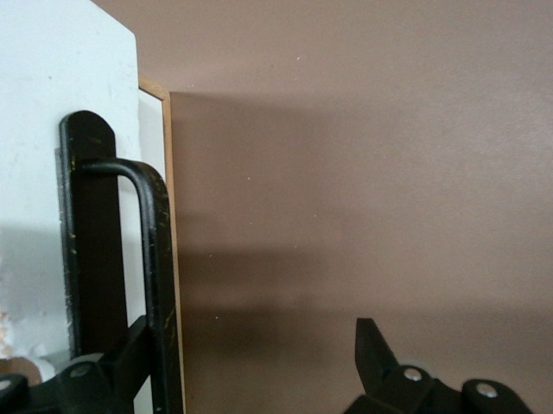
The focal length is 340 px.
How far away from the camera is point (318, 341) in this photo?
0.28 metres

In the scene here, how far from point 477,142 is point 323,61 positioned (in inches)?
5.26

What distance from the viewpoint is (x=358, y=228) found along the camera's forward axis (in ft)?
0.88

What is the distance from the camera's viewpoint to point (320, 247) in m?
0.28

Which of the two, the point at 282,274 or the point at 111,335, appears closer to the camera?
the point at 111,335

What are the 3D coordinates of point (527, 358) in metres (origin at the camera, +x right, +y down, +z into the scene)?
(0.181, 0.108, 0.242)

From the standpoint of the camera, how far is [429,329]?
25.7 centimetres

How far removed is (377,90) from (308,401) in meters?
0.26

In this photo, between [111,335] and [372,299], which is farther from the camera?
[372,299]

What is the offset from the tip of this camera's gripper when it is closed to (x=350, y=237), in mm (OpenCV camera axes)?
(67, -41, 105)

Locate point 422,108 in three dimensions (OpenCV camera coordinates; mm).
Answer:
(110, -78, 254)

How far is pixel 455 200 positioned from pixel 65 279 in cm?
25.2

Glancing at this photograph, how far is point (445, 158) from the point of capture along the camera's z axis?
9.89 inches

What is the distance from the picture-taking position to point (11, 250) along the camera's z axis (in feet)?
0.41

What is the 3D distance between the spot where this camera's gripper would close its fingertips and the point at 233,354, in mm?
149

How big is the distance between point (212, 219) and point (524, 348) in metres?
0.26

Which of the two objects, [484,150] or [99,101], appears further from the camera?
[484,150]

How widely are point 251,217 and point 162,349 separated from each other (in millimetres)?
165

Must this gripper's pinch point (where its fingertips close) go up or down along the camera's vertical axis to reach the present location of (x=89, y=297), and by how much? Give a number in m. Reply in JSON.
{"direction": "up", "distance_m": 0.024}

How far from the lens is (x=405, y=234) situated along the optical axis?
259mm

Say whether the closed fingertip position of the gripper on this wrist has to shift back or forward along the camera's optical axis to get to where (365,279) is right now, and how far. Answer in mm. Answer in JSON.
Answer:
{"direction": "forward", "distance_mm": 103}

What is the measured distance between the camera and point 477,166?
0.809ft

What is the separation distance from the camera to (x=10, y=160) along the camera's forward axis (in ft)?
0.42

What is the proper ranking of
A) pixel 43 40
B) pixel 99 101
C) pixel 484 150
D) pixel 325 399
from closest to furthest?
pixel 43 40
pixel 99 101
pixel 484 150
pixel 325 399

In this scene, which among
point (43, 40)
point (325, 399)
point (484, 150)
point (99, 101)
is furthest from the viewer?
point (325, 399)

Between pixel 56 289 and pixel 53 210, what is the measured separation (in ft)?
0.11

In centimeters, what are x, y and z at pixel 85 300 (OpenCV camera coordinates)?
(-8.3, 3.9, 14.2)
